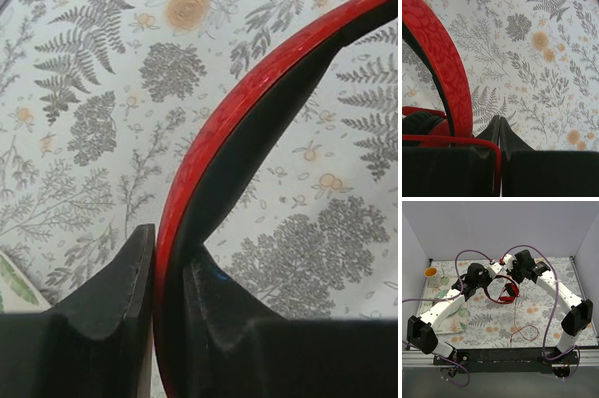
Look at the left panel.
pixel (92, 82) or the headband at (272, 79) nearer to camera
The headband at (272, 79)
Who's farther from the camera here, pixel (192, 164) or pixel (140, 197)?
Pixel (140, 197)
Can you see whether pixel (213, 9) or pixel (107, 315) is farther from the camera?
Pixel (213, 9)
